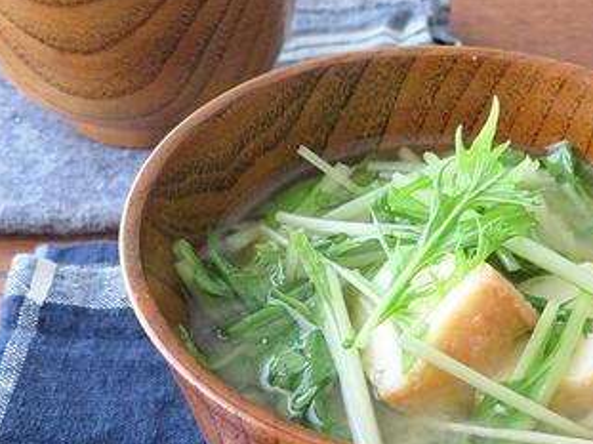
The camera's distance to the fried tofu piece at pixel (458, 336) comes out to 31 cm.
